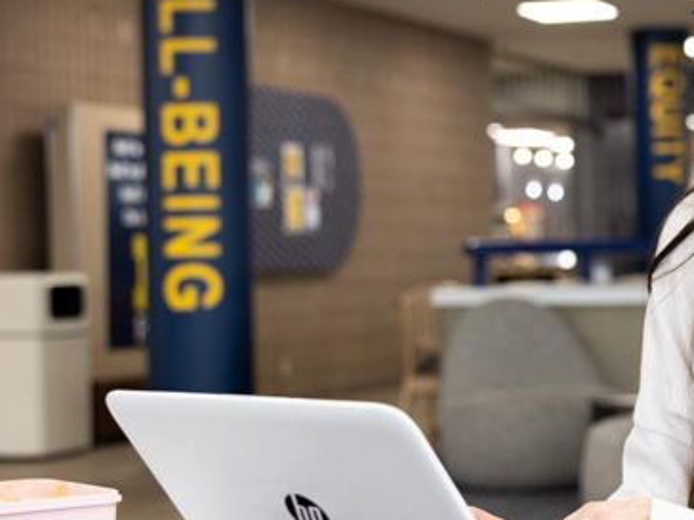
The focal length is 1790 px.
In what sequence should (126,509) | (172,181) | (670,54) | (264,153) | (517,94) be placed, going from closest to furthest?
1. (126,509)
2. (172,181)
3. (264,153)
4. (670,54)
5. (517,94)

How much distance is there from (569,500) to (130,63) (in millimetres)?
5020

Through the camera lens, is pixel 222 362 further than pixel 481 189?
No

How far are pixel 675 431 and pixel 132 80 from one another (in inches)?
378

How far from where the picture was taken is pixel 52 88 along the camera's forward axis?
34.2 ft

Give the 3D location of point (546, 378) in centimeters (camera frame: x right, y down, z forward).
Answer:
(88, 52, 792)

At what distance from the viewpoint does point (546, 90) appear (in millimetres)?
20357

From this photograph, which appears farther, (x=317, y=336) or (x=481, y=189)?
(x=481, y=189)

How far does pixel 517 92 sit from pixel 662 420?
18.4 meters

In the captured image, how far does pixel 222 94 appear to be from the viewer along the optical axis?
8.64m

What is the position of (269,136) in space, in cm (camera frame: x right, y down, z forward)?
(-53, -86, 1253)

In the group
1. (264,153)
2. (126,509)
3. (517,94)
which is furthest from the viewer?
(517,94)

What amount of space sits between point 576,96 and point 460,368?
13.1 meters

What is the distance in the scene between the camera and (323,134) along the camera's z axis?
13.3 meters

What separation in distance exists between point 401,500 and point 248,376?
7581 mm

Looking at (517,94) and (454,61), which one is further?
(517,94)

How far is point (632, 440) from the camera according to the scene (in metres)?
1.83

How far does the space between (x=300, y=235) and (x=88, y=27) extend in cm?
280

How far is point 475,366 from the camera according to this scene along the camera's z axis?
7.98 m

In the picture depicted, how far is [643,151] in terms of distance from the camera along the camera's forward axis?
15.5 meters

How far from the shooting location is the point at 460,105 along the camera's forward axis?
16075 mm

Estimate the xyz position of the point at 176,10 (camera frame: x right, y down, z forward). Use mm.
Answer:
(-808, -1186, 8599)

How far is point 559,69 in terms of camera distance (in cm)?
1951
